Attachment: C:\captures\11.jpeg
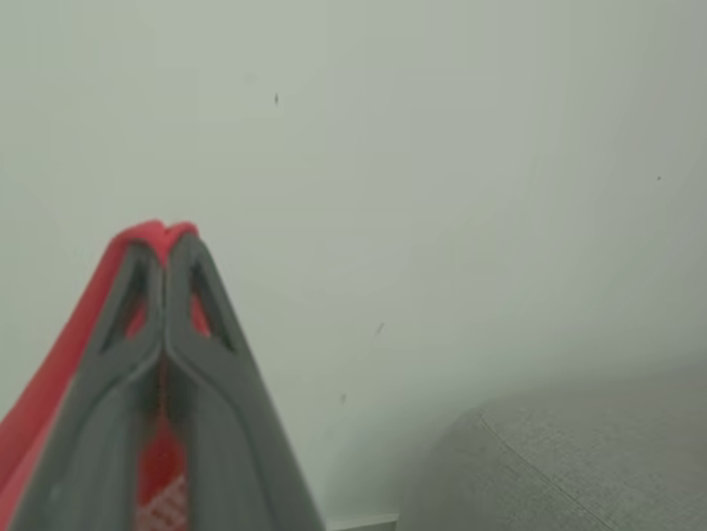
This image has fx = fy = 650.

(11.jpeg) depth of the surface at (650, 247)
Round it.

0.97 m.

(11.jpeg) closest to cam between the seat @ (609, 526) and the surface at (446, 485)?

The seat @ (609, 526).

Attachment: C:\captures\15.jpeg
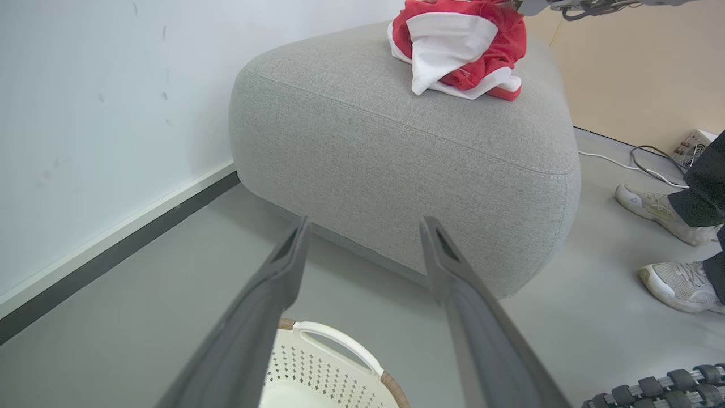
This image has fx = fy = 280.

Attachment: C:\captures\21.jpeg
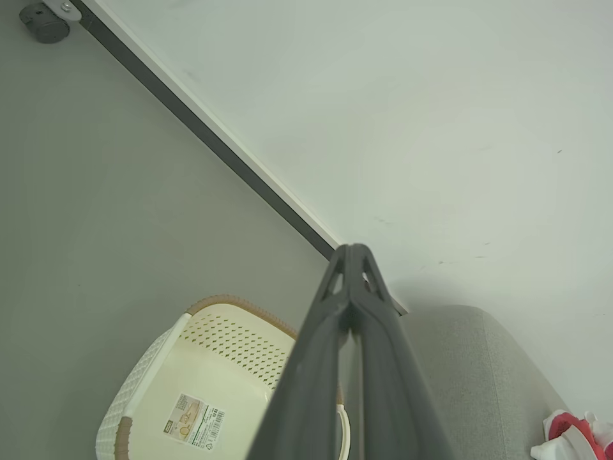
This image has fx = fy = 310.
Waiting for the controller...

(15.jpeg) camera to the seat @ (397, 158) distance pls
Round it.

0.36 m.

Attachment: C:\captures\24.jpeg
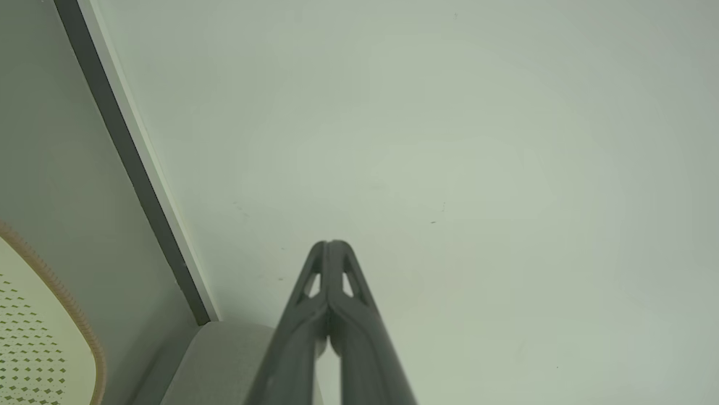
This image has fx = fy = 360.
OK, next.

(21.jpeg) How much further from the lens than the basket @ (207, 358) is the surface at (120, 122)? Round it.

0.10 m.

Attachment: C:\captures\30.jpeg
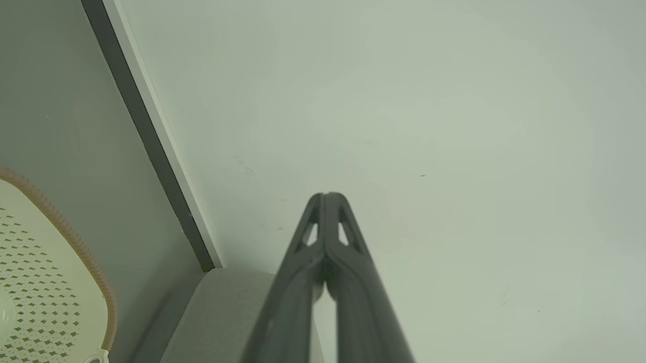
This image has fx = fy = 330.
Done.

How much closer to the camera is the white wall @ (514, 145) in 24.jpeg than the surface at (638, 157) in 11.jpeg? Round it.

0.24 m.

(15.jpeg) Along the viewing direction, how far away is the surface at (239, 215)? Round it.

0.62 m.

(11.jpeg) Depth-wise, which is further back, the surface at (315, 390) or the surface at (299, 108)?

The surface at (315, 390).

